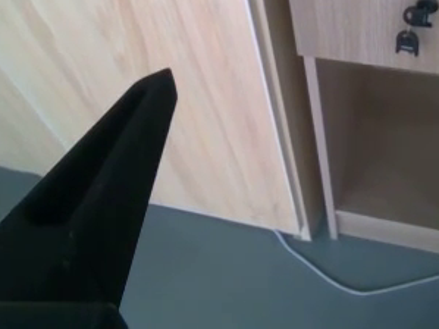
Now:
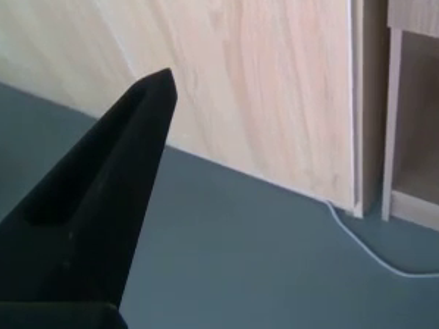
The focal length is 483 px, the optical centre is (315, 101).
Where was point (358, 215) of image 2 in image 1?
[306, 238]
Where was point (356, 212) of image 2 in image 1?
[303, 235]
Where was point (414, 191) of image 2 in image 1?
[358, 209]
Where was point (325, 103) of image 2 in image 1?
[250, 136]
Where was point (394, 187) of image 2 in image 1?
[337, 207]
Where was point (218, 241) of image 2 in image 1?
[163, 286]
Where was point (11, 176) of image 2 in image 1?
out of view
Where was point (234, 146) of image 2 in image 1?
[167, 186]
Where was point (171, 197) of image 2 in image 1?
hidden
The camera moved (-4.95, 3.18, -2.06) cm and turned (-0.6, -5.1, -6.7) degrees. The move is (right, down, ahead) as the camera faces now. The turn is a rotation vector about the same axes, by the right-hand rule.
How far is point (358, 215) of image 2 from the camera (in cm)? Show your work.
Match in image 1: (306, 238)
Lens distortion: small
With the camera's turn undone = (306, 238) rotated by (0.6, 5.1, 6.7) degrees = (333, 233)
Disparity in x = 333 - 358 = -25 px
Pixels from centre = 333 - 315 = 18 px
Depth = (focal length · move right - pixels from centre · move ahead) / disparity = (483 · (-4.95) - 18 · (-2.06)) / (-25) = (-2390.85 - (-37.08)) / (-25) = -2353.77 / (-25) = 94.2 cm
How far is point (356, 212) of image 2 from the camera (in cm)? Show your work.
Match in image 1: (303, 235)
Lens distortion: small
With the camera's turn undone = (303, 235) rotated by (0.6, 5.1, 6.7) degrees = (331, 230)
Disparity in x = 331 - 356 = -25 px
Pixels from centre = 331 - 315 = 16 px
Depth = (focal length · move right - pixels from centre · move ahead) / disparity = (483 · (-4.95) - 16 · (-2.06)) / (-25) = (-2390.85 - (-32.96)) / (-25) = -2357.89 / (-25) = 94.3 cm
